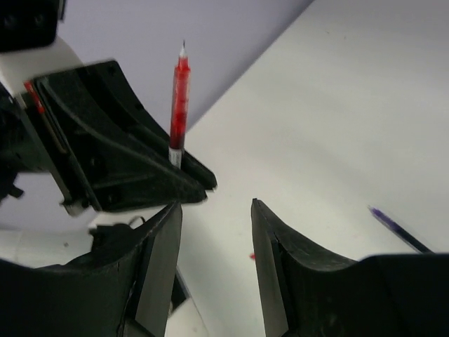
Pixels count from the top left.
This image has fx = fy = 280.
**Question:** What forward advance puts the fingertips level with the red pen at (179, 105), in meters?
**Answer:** The forward offset of the red pen at (179, 105) from the gripper's fingertips along the gripper's pointing direction is 0.050 meters.

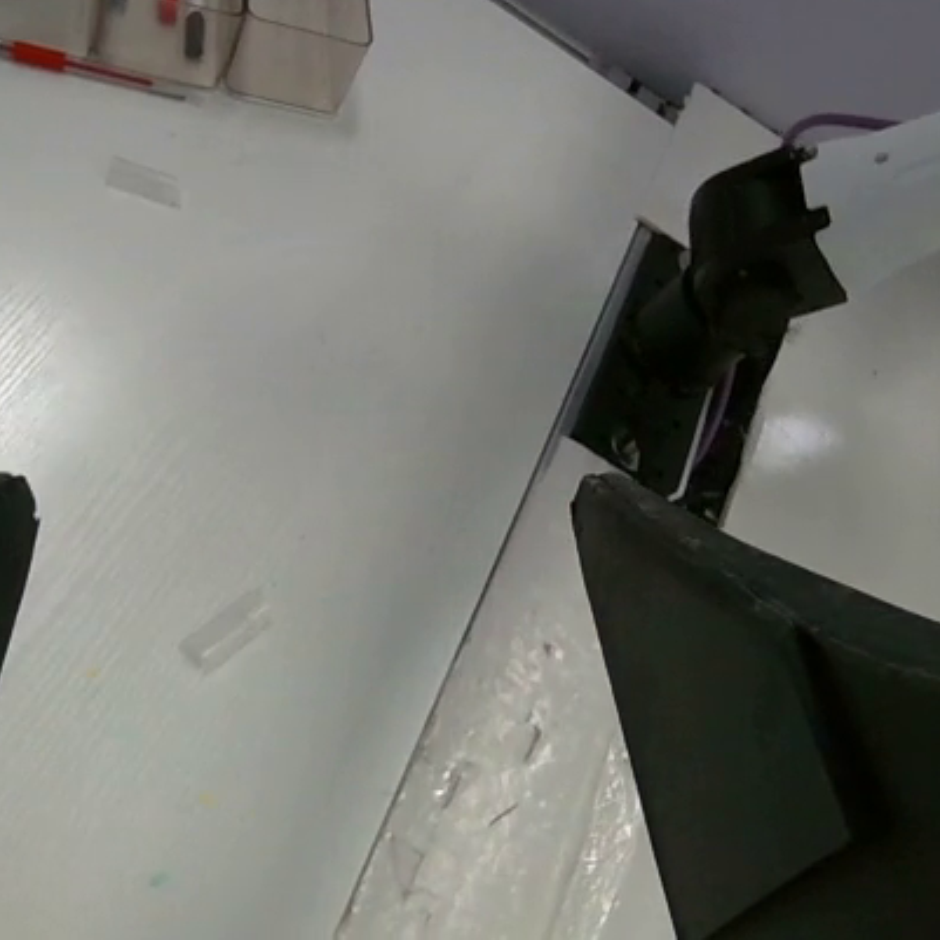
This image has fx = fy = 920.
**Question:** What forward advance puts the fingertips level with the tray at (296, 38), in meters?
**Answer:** The forward offset of the tray at (296, 38) from the gripper's fingertips along the gripper's pointing direction is 0.416 meters.

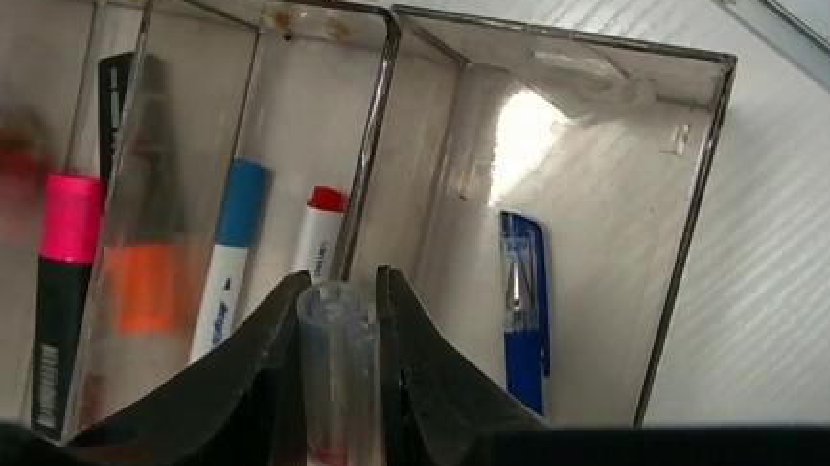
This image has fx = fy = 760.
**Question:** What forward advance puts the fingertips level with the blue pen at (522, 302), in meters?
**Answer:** The forward offset of the blue pen at (522, 302) from the gripper's fingertips along the gripper's pointing direction is 0.042 meters.

